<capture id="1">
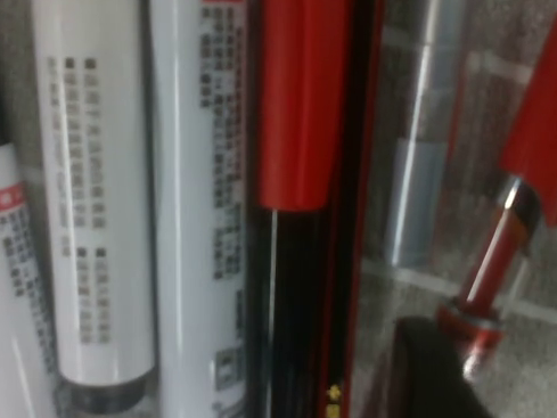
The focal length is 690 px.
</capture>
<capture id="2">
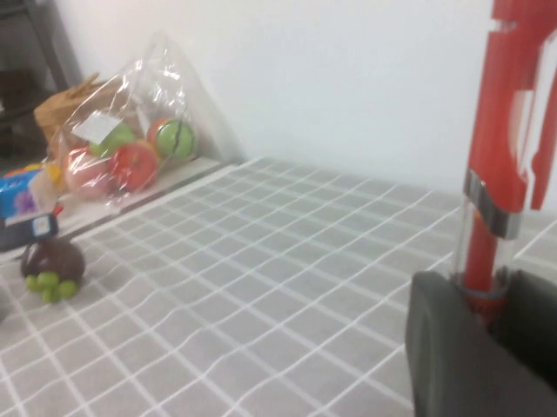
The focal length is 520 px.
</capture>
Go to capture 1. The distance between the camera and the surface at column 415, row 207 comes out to 0.107 m.
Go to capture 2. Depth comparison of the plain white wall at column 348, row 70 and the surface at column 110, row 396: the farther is the plain white wall at column 348, row 70.
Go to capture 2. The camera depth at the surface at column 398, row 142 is 0.562 m.
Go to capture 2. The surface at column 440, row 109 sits 0.502 m from the camera.
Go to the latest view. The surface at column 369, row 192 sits 0.583 m from the camera.
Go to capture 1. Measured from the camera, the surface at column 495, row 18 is 0.106 m away.
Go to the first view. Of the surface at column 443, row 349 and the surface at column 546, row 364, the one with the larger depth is the surface at column 546, row 364.
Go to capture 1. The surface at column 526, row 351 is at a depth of 0.121 m.
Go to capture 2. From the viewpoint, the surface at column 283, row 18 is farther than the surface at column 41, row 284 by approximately 0.128 m.
